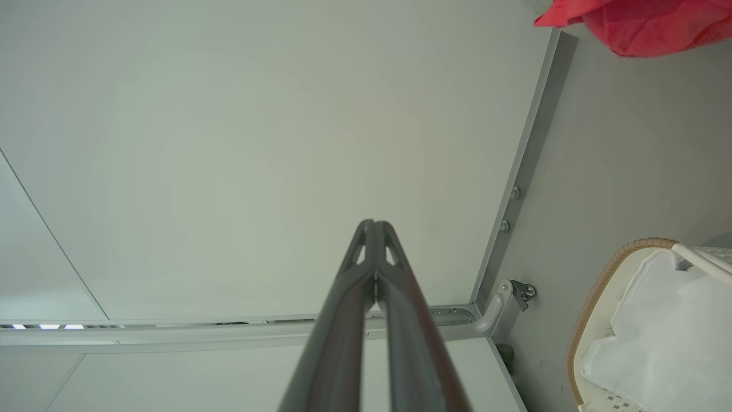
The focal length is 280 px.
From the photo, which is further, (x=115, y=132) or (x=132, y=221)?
(x=132, y=221)

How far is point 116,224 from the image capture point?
65.0cm

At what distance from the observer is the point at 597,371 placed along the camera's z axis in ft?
1.328

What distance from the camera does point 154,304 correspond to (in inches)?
31.22

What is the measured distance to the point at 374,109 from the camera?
0.601 meters

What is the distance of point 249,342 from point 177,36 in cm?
70.9

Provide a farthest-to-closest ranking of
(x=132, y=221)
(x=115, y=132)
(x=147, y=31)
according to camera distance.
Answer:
(x=132, y=221), (x=115, y=132), (x=147, y=31)

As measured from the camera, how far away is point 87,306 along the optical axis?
744 mm

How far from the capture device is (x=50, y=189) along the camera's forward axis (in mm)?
577

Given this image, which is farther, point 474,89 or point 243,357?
point 243,357

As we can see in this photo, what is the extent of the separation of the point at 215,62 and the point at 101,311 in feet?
2.565

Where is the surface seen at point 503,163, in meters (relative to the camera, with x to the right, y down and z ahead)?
(0.340, -0.100, 0.689)

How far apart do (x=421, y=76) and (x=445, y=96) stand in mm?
68

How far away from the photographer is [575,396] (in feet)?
1.347

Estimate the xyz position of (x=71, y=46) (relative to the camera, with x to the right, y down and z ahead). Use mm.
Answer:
(-533, -287, 474)

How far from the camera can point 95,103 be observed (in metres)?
0.523

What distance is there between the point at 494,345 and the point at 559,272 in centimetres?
29.9

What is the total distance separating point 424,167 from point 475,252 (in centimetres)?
32.9

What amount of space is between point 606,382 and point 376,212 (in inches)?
20.71

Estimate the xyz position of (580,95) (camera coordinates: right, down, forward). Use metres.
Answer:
(0.448, -0.227, 0.570)

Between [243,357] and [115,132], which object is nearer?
[115,132]

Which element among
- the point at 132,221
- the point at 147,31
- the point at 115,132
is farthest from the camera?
the point at 132,221

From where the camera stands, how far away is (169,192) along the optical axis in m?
0.629
